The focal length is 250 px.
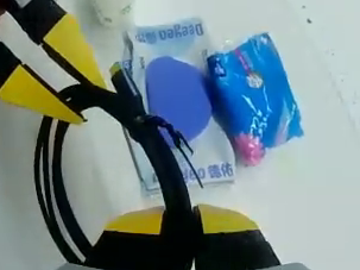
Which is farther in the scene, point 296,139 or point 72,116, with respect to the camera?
point 296,139

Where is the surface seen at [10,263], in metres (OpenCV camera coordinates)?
(-0.205, 0.170, 0.231)

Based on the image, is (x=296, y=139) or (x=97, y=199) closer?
(x=97, y=199)

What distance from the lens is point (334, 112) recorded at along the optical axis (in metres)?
0.33

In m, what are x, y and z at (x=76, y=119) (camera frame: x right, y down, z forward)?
(-0.054, -0.007, 0.126)

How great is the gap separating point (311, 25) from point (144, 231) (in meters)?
0.43

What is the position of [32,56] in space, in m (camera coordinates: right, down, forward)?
(-0.203, -0.100, 0.291)

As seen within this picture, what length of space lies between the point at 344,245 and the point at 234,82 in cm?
28.9

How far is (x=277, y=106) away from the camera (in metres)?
0.25

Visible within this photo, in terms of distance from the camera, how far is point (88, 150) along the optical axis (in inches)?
10.92

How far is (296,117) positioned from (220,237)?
0.654 feet

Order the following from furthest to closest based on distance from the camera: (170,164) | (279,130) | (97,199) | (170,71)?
1. (170,71)
2. (97,199)
3. (279,130)
4. (170,164)

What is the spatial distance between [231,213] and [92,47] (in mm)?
287

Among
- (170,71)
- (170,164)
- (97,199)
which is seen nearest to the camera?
(170,164)

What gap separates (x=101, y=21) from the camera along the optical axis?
299 millimetres

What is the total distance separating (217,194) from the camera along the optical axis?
285 mm

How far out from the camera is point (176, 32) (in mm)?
301

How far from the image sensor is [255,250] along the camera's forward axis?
0.07 meters

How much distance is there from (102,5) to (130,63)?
3.13 inches

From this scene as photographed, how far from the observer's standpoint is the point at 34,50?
0.29 metres

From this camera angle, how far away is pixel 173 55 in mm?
303

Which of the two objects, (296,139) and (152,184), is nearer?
(152,184)

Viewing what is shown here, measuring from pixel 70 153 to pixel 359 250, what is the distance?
0.43 meters
